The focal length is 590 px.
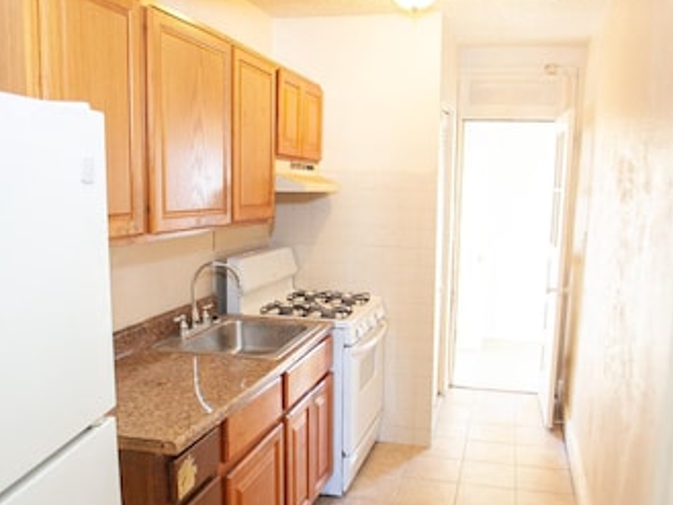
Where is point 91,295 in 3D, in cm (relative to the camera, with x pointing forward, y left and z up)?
(117, 46, -9)

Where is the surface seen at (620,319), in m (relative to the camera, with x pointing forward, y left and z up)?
(2.24, -1.14, -0.27)

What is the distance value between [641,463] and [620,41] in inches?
74.3

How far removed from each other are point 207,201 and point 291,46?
1.68 m

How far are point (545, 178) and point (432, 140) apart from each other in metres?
2.85

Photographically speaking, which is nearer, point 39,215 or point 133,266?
point 39,215

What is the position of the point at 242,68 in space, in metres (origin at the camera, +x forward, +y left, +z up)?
(2.63, 0.39, 0.78)

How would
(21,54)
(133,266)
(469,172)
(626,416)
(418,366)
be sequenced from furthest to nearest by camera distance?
(469,172) > (418,366) > (133,266) > (626,416) > (21,54)

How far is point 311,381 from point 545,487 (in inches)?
60.1

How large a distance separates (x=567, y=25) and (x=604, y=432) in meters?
2.46

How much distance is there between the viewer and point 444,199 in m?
4.12

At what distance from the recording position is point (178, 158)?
7.16 ft

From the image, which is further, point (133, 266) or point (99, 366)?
point (133, 266)

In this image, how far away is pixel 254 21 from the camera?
3.44m

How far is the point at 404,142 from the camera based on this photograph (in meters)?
3.53

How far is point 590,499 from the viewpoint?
2.63m

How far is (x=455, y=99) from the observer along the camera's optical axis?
4.24 m

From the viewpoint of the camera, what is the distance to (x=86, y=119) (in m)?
1.18

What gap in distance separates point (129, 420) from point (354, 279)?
6.98ft

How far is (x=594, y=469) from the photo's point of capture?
2588 mm

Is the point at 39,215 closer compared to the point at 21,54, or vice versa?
the point at 39,215

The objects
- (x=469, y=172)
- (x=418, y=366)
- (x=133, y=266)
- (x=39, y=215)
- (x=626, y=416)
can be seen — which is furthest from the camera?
(x=469, y=172)

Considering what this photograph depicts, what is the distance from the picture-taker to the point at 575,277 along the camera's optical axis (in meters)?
3.87
